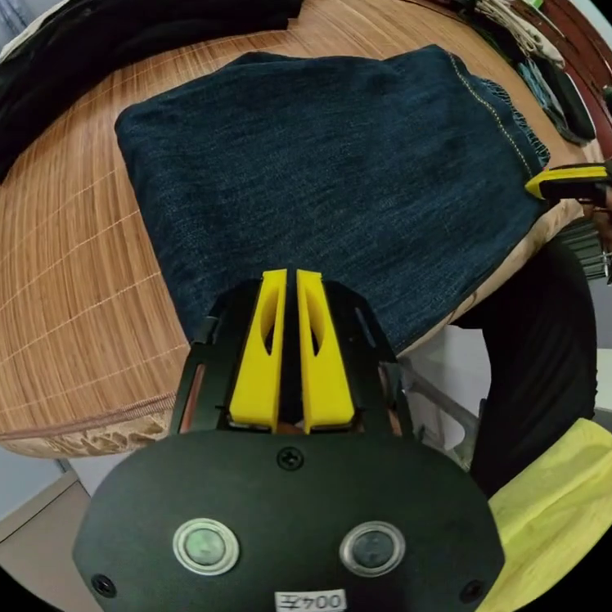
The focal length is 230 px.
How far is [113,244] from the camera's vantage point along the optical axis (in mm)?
191

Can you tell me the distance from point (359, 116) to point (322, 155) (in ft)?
0.270

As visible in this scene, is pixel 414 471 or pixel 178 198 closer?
pixel 414 471

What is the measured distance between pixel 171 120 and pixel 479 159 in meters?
0.394

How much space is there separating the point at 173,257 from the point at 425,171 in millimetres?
282

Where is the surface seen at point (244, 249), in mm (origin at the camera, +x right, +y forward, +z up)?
(-54, 195, 49)

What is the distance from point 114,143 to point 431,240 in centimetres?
41.2

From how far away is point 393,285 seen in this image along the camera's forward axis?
0.675 ft

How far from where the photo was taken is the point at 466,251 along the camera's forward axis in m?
0.217

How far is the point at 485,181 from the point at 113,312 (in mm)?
485

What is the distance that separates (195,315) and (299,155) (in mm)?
187

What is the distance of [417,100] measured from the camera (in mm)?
221

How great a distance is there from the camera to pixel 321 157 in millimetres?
208

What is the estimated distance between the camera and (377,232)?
0.684ft

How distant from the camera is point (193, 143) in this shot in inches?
6.89

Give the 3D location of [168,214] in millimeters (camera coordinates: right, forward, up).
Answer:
(-125, 177, 81)

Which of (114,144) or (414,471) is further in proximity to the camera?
(114,144)

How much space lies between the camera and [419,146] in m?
0.215

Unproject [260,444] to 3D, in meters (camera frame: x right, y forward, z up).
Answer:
(-0.011, 0.053, -0.035)

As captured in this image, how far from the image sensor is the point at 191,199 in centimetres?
18.1
